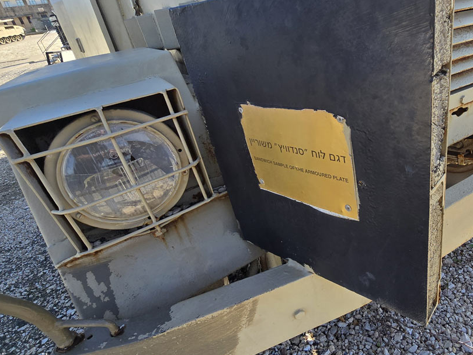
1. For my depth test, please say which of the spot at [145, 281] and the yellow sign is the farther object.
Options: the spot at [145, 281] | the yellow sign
the spot at [145, 281]
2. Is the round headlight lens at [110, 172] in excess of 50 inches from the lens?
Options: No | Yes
No
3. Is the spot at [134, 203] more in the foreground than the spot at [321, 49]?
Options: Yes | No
No
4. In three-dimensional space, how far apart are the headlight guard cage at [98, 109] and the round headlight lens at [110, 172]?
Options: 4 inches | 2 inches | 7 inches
4 inches
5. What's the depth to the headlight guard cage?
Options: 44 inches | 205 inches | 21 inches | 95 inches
21 inches
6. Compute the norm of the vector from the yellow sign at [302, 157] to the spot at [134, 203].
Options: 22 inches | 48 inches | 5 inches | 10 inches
10 inches
